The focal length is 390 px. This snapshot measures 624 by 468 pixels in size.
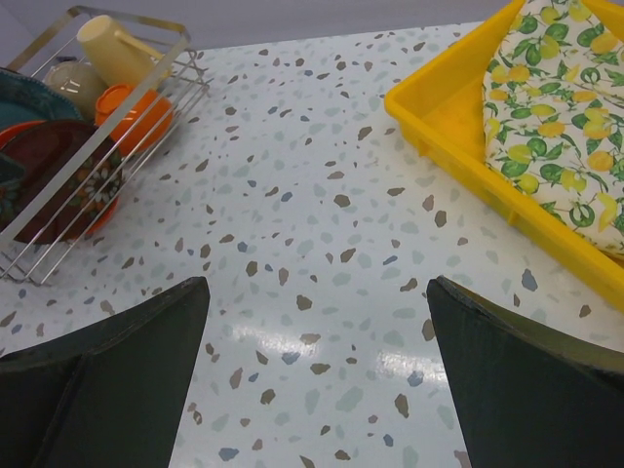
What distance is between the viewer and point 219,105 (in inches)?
23.12

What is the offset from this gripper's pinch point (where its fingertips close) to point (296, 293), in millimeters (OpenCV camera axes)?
(-23, 40, 260)

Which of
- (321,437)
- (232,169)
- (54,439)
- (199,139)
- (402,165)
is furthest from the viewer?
(199,139)

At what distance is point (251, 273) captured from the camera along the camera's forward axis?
0.44 metres

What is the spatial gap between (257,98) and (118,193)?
0.24 m

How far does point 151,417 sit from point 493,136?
38.6 cm

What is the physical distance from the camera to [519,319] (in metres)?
0.10

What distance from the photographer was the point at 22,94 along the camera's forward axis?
1.565ft

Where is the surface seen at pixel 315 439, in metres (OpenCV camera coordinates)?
(-0.004, 0.178, 0.340)

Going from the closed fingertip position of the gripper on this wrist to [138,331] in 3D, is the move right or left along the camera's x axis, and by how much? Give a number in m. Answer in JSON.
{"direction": "left", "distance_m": 0.044}

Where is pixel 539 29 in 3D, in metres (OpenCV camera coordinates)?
(0.243, -0.233, 0.419)

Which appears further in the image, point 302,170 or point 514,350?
point 302,170

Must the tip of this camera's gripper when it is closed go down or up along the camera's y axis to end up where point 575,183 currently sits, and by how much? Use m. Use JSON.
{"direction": "up", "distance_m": 0.066}

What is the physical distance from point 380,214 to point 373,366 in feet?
0.53

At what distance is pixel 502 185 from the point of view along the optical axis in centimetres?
33.6

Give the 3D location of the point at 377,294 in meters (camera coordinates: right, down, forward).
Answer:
(0.058, 0.055, 0.385)

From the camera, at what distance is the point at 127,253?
499 millimetres

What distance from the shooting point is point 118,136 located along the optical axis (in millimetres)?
519

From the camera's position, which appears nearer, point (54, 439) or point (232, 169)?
point (54, 439)

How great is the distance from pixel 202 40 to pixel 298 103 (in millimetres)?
290

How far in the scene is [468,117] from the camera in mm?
451

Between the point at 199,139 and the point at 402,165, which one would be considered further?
the point at 199,139

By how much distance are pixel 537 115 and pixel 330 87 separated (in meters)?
0.28

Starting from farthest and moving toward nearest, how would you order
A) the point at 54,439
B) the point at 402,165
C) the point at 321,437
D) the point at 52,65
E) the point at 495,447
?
1. the point at 52,65
2. the point at 402,165
3. the point at 321,437
4. the point at 495,447
5. the point at 54,439

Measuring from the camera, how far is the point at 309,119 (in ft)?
1.71

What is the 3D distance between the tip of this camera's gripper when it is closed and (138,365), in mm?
71

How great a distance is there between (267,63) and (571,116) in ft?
1.43
